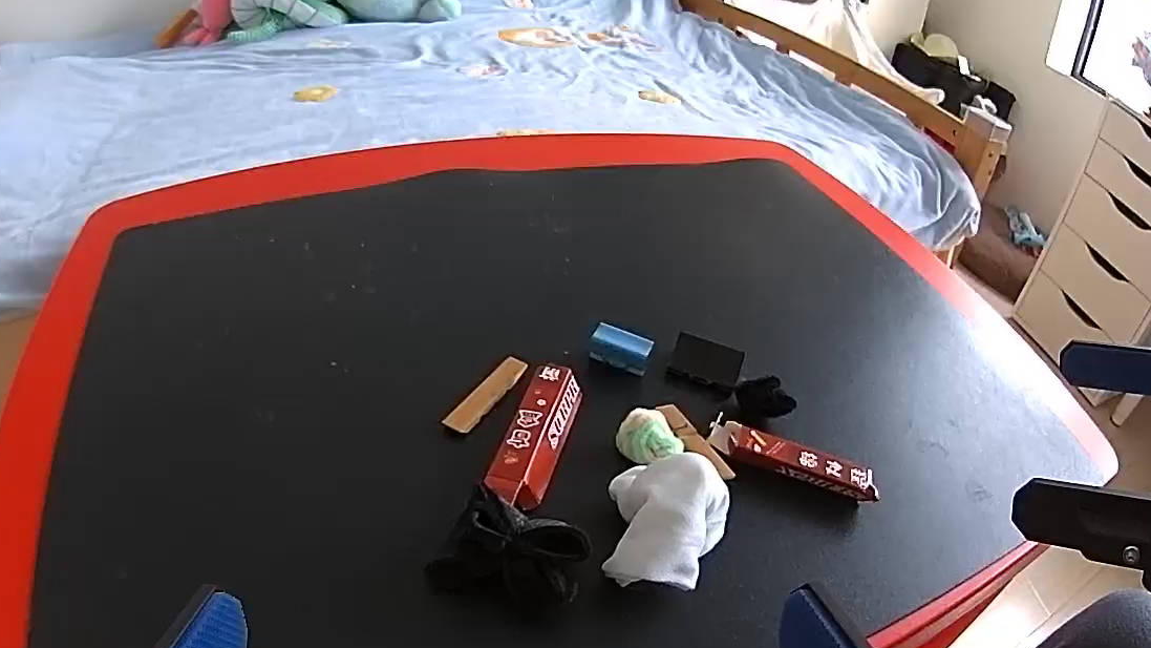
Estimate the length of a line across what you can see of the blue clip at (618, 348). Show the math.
Physical size ≈ 3.4 cm
Edges: (588, 339), (649, 359)
Size in the image = √((649 − 588)² + (359 − 339)²) = 64 px
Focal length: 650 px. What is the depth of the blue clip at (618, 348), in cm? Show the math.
Depth = focal length × physical size ÷ size in the image = 650 × 3.4 ÷ 64 = 34.5 cm
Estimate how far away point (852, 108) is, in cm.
93.9
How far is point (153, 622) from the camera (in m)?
0.228
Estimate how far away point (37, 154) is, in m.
0.679
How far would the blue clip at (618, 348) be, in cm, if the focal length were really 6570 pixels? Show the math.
Depth = focal length × physical size ÷ size in the image = 6570 × 3.4 ÷ 64 = 349.0 cm
